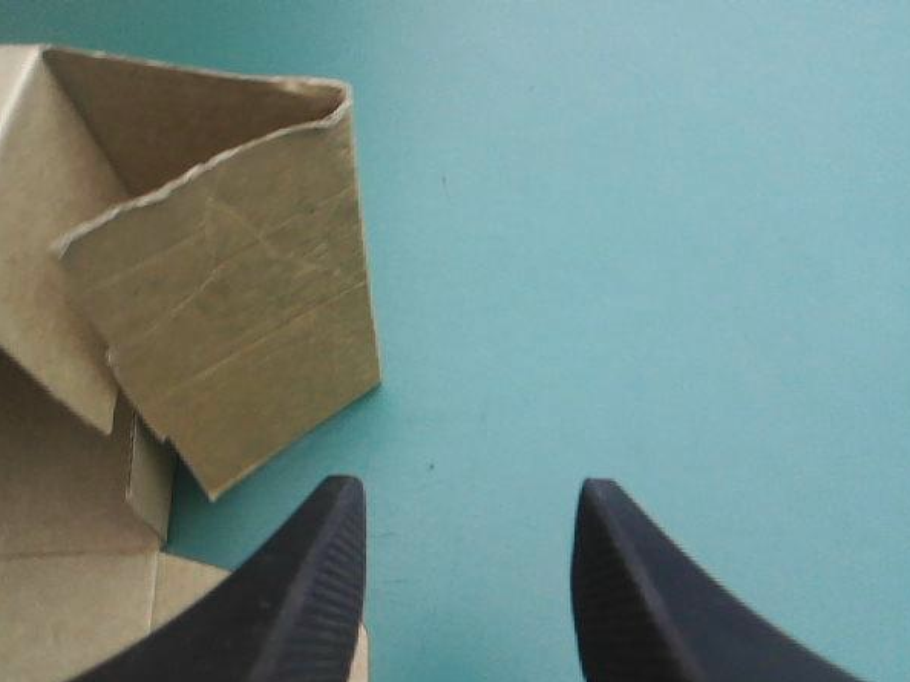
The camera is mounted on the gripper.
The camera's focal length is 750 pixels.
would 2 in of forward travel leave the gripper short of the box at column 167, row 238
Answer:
yes
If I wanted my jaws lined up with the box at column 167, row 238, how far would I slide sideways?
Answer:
It comes to 3.7 in to the left.
